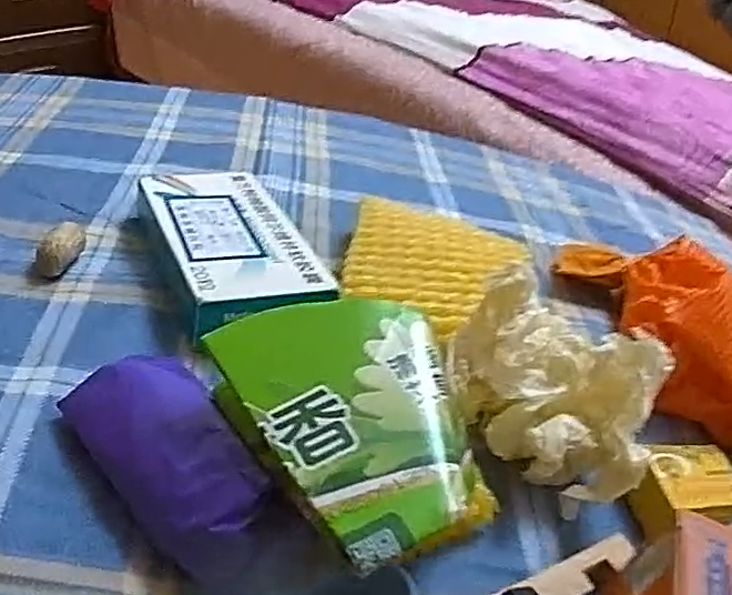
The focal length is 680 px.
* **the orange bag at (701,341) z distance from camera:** 233 mm
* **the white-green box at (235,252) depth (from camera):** 228 mm
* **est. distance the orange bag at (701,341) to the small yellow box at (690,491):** 62 mm
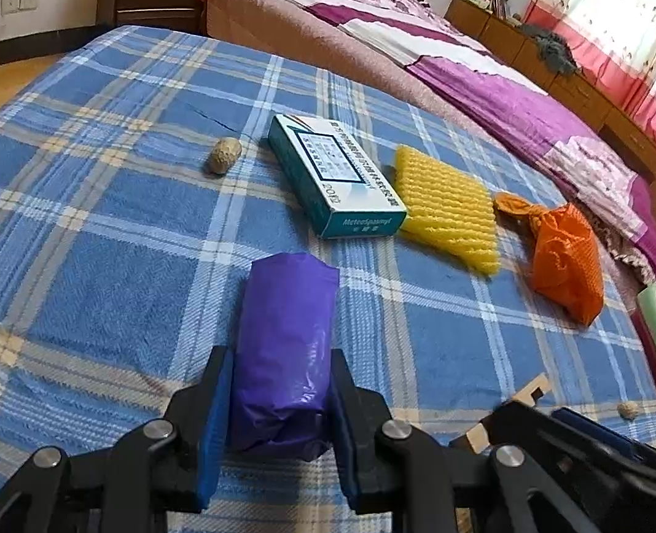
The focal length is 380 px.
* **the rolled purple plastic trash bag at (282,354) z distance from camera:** 107 mm
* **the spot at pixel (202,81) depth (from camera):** 254 mm
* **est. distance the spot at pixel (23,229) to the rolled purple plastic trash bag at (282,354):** 123 mm
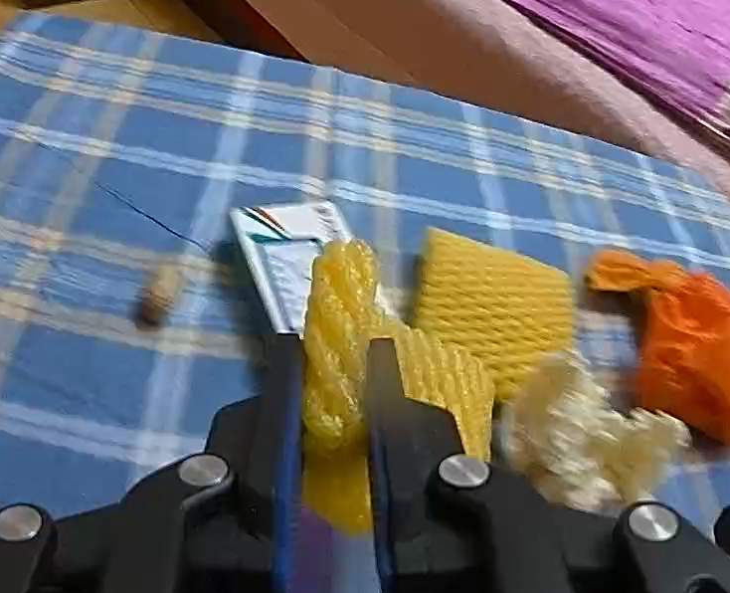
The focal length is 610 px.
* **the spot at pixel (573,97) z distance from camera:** 797 mm
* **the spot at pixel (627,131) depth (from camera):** 764 mm
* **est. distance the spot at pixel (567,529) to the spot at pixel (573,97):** 829 mm
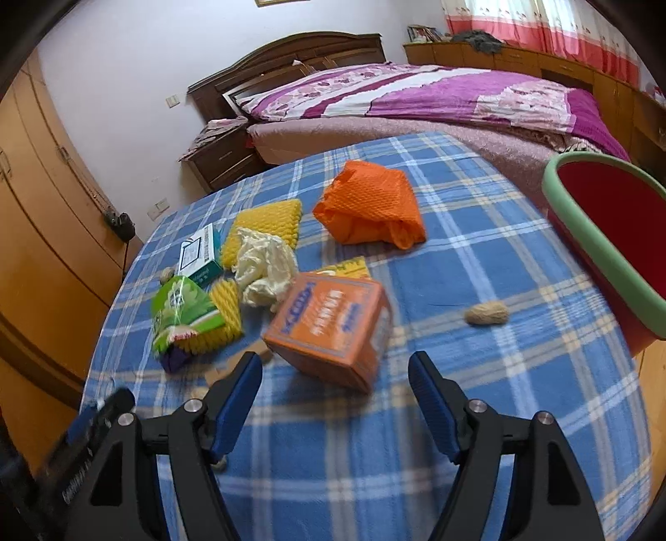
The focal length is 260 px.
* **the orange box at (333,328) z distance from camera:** 112 mm
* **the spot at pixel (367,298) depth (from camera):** 117 mm
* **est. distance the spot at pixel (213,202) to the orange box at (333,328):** 379 mm
